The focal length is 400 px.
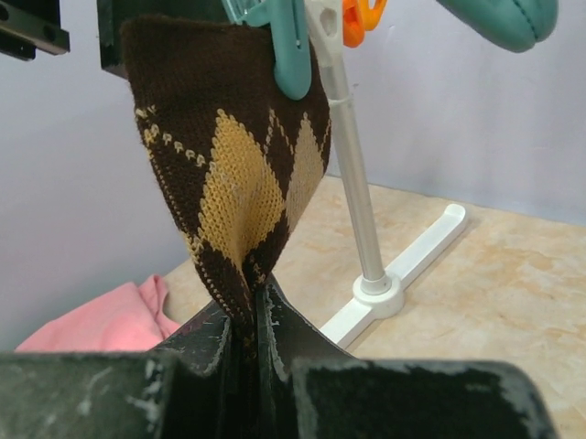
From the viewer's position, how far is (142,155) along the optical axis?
645mm

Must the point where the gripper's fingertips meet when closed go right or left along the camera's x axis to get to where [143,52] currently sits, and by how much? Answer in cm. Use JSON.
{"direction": "left", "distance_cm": 1.9}

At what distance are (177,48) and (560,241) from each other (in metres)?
0.536

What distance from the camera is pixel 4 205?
0.529 m

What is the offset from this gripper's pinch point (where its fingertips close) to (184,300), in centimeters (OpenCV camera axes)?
(-15.2, 10.3, 44.7)

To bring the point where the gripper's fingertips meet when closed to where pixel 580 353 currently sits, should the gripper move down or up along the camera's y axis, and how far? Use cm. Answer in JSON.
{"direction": "down", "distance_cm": 10.1}

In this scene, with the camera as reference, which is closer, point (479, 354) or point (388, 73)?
point (479, 354)

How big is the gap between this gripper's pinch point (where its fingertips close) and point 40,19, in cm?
13.4

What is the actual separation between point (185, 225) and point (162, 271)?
2.202ft

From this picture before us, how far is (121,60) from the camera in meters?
0.160

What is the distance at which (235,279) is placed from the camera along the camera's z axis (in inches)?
3.76

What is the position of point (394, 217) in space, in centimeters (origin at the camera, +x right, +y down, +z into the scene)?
(15.6, -0.3, 62.9)

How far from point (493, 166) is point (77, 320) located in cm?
63.3

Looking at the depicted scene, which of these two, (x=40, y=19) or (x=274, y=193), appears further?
(x=40, y=19)

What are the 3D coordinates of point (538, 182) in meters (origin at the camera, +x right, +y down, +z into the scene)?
(0.317, -0.048, 0.534)

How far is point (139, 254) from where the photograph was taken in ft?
2.236

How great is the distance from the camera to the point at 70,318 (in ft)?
1.841

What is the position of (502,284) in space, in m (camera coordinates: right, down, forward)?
(0.236, 0.074, 0.463)

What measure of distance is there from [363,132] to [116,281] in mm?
503

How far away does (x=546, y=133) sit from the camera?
49.8cm

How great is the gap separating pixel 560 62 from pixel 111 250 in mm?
667

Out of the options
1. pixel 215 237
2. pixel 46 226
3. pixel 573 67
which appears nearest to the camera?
pixel 215 237

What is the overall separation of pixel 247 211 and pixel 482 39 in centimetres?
50.8

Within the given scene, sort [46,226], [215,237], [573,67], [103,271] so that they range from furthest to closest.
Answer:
[103,271] > [46,226] > [573,67] > [215,237]

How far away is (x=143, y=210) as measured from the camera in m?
0.666

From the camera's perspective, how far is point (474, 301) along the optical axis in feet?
1.493
